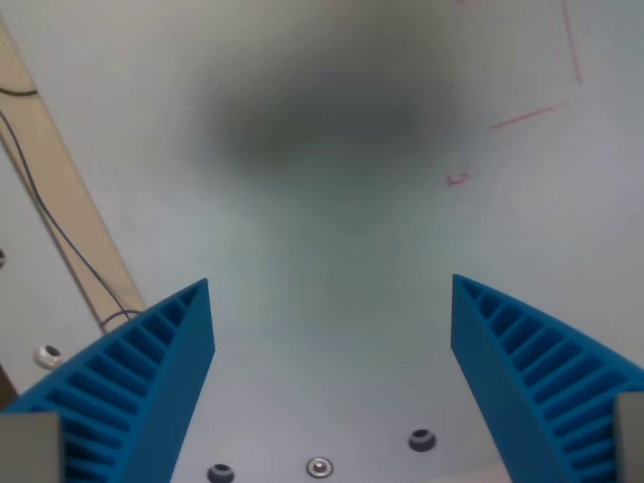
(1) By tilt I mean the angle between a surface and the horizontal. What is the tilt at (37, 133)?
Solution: Around 1°.
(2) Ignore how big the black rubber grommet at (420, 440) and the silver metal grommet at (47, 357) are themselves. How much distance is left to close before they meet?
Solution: Around 220 mm.
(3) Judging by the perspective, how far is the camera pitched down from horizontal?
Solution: Around 70°.
